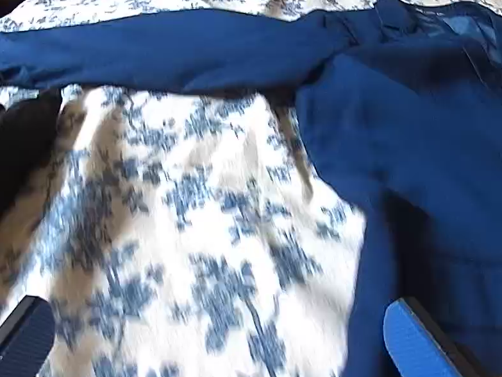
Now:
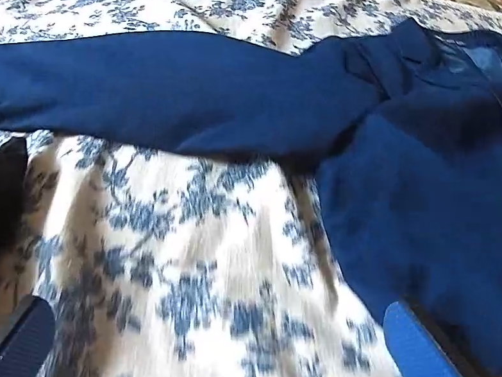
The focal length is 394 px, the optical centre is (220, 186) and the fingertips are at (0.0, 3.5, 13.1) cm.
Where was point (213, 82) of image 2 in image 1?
[212, 42]
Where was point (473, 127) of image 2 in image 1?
[440, 70]
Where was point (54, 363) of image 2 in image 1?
[76, 228]
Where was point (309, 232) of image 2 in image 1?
[288, 142]
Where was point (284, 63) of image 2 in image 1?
[270, 25]
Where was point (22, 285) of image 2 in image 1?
[54, 186]
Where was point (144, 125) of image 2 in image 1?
[155, 75]
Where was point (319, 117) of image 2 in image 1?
[296, 59]
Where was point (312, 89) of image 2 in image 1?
[292, 41]
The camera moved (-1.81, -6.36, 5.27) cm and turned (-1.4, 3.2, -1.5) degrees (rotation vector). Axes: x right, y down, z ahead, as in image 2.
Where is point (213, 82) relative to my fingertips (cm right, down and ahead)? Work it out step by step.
In image 1: (212, 42)
Lens distortion: too large to triangulate
Estimated depth ≈ 28.8 cm
Right of the camera ≈ -0.5 cm
Down from the camera ≈ -7.8 cm
From the fingertips = (right, down, depth) − fingertips = (-0.5, -7.8, 28.8) − (0.0, 3.5, 13.1) = (-0.5, -11.3, 15.7) cm
Between the fingers? no
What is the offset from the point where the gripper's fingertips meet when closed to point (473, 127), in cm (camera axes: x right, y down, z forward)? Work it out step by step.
In image 1: (440, 70)
Lens distortion: too large to triangulate
Estimated depth ≈ 27.2 cm
Right of the camera ≈ 20.7 cm
Down from the camera ≈ -4.8 cm
From the fingertips = (right, down, depth) − fingertips = (20.7, -4.8, 27.2) − (0.0, 3.5, 13.1) = (20.7, -8.3, 14.1) cm
Between the fingers? no
